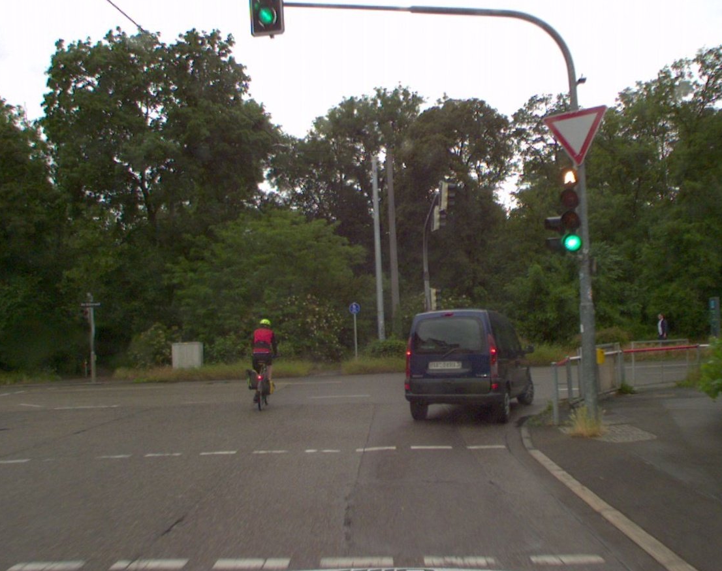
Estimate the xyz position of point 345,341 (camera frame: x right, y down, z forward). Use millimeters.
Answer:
(-730, 2867, 32201)

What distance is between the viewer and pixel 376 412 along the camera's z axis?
11.4m

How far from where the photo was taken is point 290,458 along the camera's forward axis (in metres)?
7.36

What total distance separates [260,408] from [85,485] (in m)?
6.25

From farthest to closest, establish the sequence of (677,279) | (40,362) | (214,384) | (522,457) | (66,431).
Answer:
(40,362) → (677,279) → (214,384) → (66,431) → (522,457)

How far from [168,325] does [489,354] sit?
26.4 metres

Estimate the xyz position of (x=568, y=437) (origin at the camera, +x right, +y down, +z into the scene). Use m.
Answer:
(2.63, 1.90, 7.83)

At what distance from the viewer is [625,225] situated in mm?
41204

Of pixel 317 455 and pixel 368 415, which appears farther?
pixel 368 415

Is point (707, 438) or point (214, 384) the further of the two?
point (214, 384)

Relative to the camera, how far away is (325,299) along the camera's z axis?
3165cm

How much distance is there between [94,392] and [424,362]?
12.4 m

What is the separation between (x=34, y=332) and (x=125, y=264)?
18.8 ft

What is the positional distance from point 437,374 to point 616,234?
32990 millimetres

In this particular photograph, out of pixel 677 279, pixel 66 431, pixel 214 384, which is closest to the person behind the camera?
pixel 66 431

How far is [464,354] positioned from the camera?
9.66m

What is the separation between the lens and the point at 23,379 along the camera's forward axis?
30490mm

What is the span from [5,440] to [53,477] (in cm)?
394

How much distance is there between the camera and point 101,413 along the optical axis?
13110mm

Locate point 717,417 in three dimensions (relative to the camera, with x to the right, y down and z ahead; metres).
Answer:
(4.83, 1.77, 8.36)

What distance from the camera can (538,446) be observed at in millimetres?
7572

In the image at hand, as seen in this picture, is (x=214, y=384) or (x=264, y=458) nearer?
(x=264, y=458)

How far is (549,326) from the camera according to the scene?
30519 millimetres
